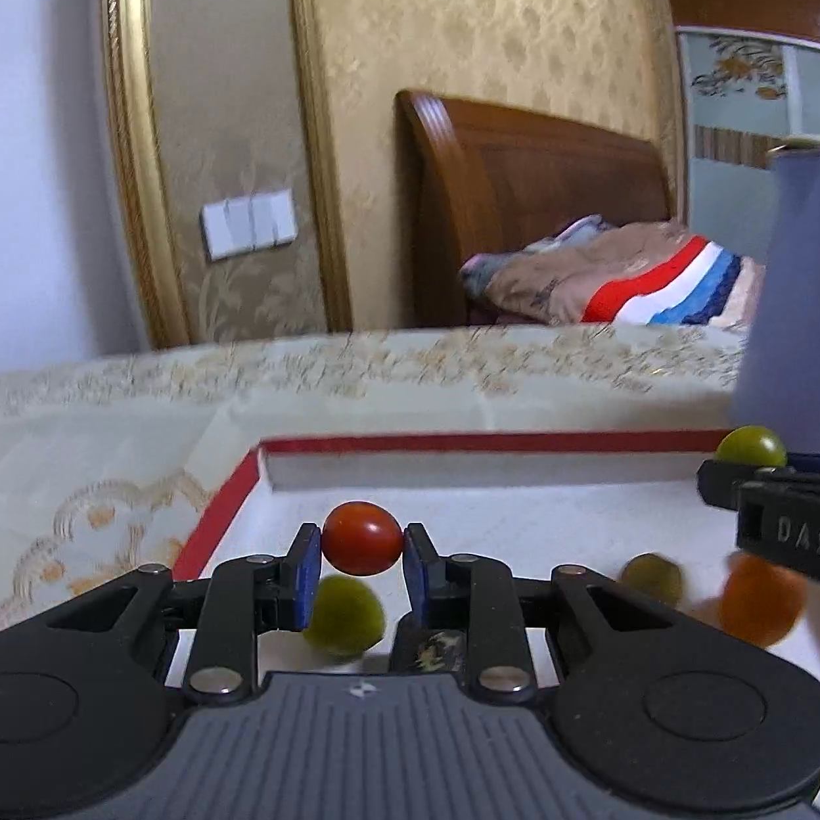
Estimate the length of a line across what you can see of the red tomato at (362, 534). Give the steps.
Physical size: about 2.4 cm
Edges: (362, 501), (362, 575)
Apparent size = 575 - 501 = 74 px
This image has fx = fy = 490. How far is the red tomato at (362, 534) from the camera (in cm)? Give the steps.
Distance = focal length * physical size / apparent size = 490 * 2.4 / 74 = 15.9 cm
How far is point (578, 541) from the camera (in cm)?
23.4
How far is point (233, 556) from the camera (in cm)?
24.0
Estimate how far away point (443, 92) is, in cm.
104.9
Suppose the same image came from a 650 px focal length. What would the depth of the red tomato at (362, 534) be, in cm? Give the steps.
Distance = focal length * physical size / apparent size = 650 * 2.4 / 74 = 21.1 cm
